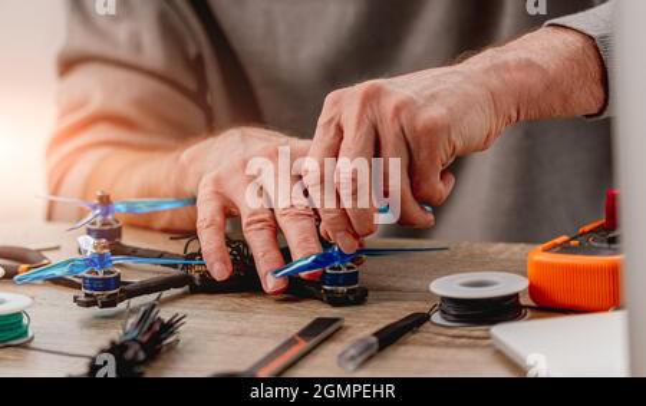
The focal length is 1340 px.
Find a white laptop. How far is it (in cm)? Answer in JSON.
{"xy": [567, 345], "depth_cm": 77.8}
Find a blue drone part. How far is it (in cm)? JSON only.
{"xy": [92, 264], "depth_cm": 89.4}
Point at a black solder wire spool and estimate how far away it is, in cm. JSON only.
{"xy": [478, 299], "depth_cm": 83.6}
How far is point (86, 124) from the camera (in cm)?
116.1
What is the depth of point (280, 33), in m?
1.072
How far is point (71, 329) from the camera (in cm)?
87.2
